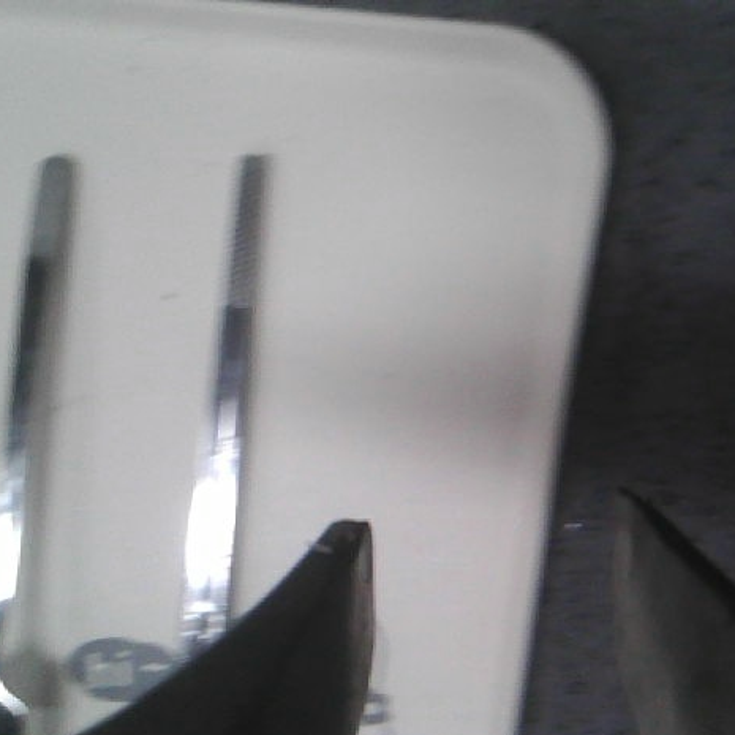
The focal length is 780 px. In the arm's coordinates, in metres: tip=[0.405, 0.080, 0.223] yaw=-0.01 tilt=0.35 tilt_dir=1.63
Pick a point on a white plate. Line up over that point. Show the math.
White plate: at (437, 149)
Going straight down, the gripper lands at: (509, 472)
Error right in the image: about -0.018 m
Error up in the image: about 0.089 m
Image right, in the arm's axes = (cos(yaw), sin(yaw)) = (cos(-0.01), sin(-0.01)) = (1.000, -0.010)
Image up, in the arm's axes = (-sin(yaw), cos(yaw)) = (0.010, 1.000)
Move = error right * image right + error up * image up = -0.018 * (1.000, -0.010) + 0.089 * (0.010, 1.000) = (-0.017, 0.089) m
Goal = tip + move = (0.405, 0.080) + (-0.017, 0.089) = (0.388, 0.169) m
Length of the move = sqrt((-0.017)^2 + 0.089^2) = 0.091 m
Lined up to begin with (within 0.02 m)? 0.091 >= 0.02, so no
